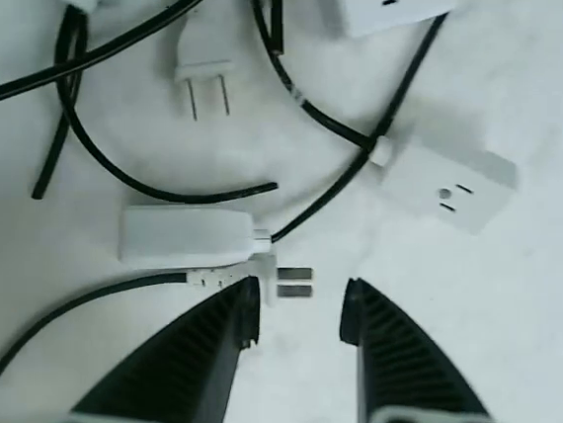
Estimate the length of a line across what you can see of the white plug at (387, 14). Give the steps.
Real size: about 4.7 cm
Edges: (324, 14), (441, 14)
Size in the image = 441 - 324 = 117 px
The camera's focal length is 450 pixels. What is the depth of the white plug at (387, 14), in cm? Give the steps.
Depth = focal length * real size / size in the image = 450 * 4.7 / 117 = 18.1 cm
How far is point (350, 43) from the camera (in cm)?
18.7
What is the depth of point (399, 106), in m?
0.19
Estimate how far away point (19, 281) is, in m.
0.18
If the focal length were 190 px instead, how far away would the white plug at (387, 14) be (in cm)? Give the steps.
Depth = focal length * real size / size in the image = 190 * 4.7 / 117 = 7.6 cm
